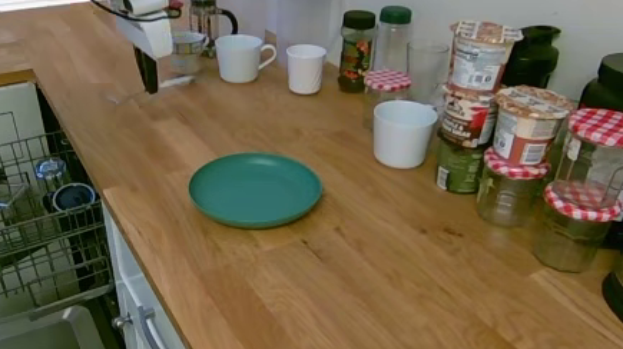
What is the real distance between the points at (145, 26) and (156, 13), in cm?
3.2
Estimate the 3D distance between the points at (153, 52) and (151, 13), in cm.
6.3
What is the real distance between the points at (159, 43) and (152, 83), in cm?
13.9
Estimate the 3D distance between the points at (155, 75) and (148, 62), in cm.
3.4
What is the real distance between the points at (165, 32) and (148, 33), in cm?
3.1
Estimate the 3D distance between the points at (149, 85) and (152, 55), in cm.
12.5
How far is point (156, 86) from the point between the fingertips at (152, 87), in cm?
1.2
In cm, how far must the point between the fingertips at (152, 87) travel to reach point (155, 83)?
1.7
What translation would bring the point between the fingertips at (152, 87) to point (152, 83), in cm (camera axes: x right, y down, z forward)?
0.3, -0.5, -1.7
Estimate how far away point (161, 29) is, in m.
0.943
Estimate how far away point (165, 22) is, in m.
0.943
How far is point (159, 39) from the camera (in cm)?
94.8
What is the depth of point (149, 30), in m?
0.934
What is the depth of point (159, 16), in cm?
93.9
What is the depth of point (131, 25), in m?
1.003
